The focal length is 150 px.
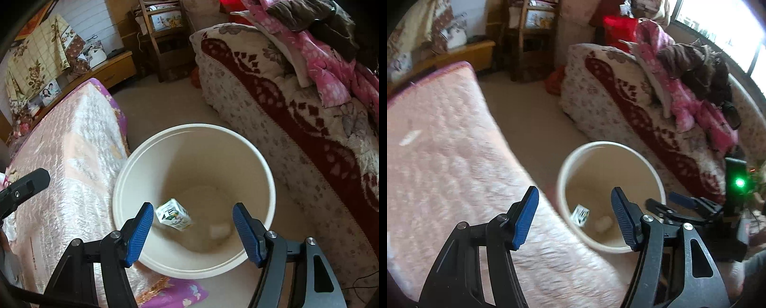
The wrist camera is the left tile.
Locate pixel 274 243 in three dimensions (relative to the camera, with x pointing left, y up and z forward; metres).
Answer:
(-0.047, -0.042, 0.063)

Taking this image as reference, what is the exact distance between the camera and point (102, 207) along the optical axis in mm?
211

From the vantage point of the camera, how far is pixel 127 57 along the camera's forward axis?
37.69 inches

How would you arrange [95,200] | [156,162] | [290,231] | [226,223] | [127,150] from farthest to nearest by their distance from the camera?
[127,150] → [290,231] → [226,223] → [156,162] → [95,200]

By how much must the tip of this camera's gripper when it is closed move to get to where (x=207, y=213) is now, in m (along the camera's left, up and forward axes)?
(-0.046, -0.091, 0.267)

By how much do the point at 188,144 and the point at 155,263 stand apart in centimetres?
23.5

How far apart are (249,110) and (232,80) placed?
126mm

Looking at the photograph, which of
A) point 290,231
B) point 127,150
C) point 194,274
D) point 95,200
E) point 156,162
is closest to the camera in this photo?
point 194,274

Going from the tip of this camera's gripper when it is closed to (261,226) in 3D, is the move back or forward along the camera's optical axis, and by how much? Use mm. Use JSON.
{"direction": "back", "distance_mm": 47}

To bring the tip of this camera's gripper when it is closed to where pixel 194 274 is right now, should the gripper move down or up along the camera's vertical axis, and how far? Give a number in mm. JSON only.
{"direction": "down", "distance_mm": 102}

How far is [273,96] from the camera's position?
0.304 meters

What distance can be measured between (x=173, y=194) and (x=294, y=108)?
0.413 metres

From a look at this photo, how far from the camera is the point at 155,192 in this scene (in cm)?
36.3

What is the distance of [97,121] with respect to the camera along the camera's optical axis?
0.373 m

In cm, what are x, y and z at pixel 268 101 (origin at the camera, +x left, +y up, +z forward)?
(-21.0, 17.9, 32.6)

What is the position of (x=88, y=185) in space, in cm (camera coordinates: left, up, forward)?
(17.5, -3.1, 20.5)

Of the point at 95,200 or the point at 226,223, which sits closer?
the point at 95,200

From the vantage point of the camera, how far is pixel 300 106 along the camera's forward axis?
0.254 m

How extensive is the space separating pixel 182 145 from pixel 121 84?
5.002 ft

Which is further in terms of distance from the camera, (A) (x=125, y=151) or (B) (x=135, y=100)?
(B) (x=135, y=100)

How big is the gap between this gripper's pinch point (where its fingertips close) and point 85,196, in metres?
0.176

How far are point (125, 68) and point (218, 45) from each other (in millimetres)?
1086

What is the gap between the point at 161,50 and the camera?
3.091 ft

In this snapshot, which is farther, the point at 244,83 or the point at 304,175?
the point at 244,83

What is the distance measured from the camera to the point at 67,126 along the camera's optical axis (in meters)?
0.249

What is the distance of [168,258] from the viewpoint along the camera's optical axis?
0.229 meters

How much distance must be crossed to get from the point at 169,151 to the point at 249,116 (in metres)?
0.351
